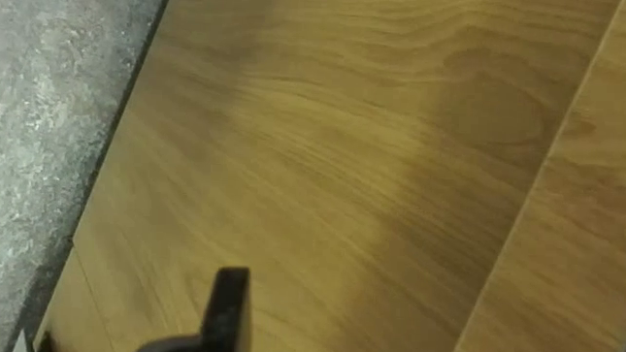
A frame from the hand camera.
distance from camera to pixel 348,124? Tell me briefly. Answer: Roughly 35cm.
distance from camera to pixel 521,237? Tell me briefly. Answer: Roughly 23cm.
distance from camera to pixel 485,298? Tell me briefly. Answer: Roughly 24cm.
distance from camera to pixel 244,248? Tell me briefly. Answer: Roughly 40cm.
